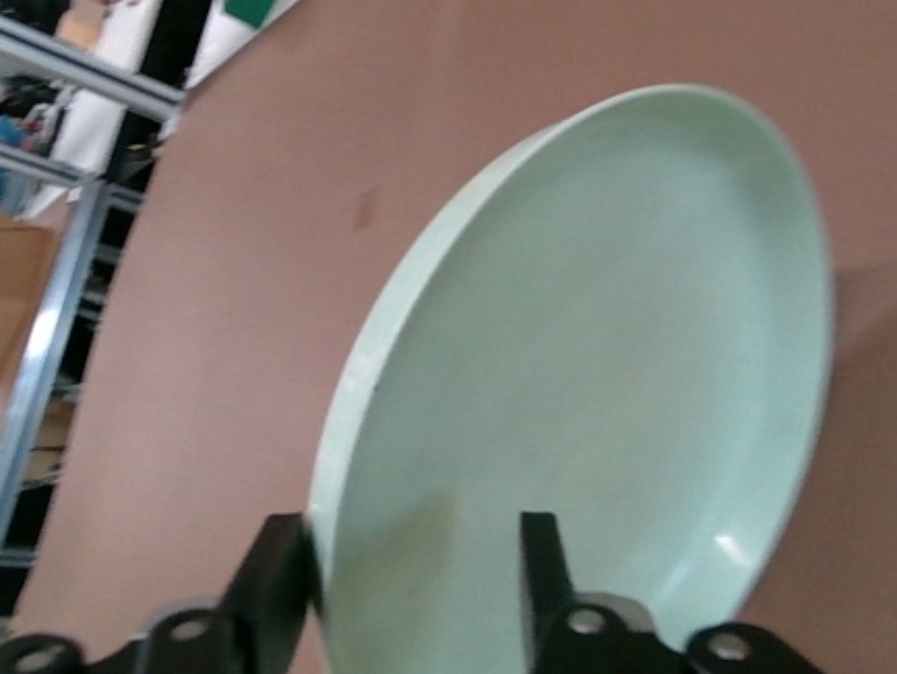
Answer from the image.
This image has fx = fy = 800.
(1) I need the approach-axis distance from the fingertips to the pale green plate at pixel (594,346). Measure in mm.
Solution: 44 millimeters
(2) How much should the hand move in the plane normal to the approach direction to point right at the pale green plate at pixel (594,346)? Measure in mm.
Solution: 43 millimeters to the right and 34 millimeters up
